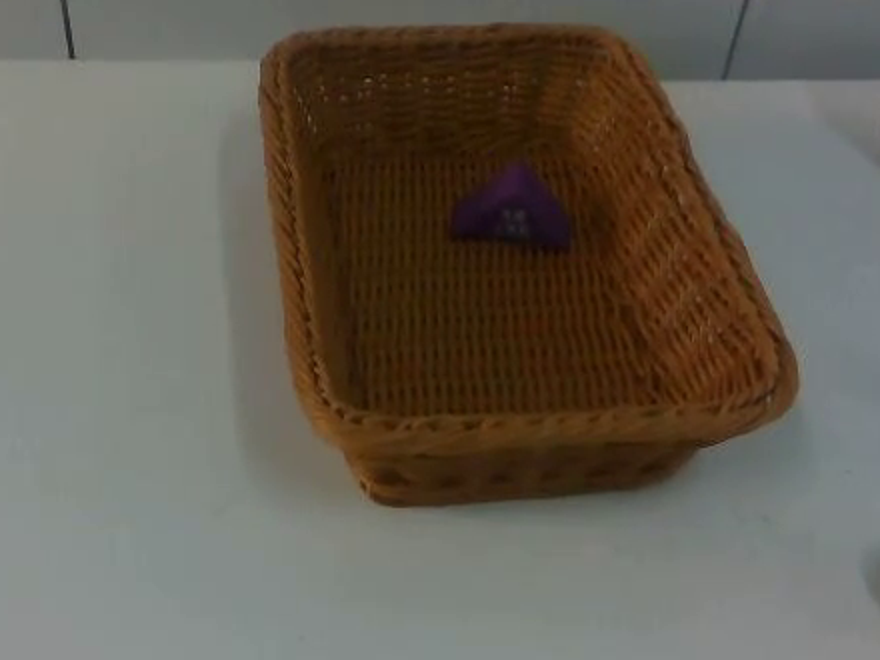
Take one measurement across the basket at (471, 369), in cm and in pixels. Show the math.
Real span ≈ 20.5 cm
Edge pixels: (282, 281), (732, 229)
Apparent span = √((732 − 282)² + (281 − 229)²) = 453 px
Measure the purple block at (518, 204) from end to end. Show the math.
Real span ≈ 5.1 cm
Edge pixels: (462, 198), (562, 209)
Apparent span = √((562 − 462)² + (209 − 198)²) = 101 px
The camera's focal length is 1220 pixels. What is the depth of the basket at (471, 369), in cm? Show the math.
Distance from the camera = focal length × real span / apparent span = 1220 × 20.5 / 453 = 55.2 cm
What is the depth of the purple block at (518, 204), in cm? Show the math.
Distance from the camera = focal length × real span / apparent span = 1220 × 5.1 / 101 = 61.6 cm
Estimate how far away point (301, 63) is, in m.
0.660
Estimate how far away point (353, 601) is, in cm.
49.8
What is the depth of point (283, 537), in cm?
52.0
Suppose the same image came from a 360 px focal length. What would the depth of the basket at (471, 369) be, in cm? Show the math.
Distance from the camera = focal length × real span / apparent span = 360 × 20.5 / 453 = 16.3 cm
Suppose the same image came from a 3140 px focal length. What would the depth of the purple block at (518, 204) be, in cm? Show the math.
Distance from the camera = focal length × real span / apparent span = 3140 × 5.1 / 101 = 158.6 cm
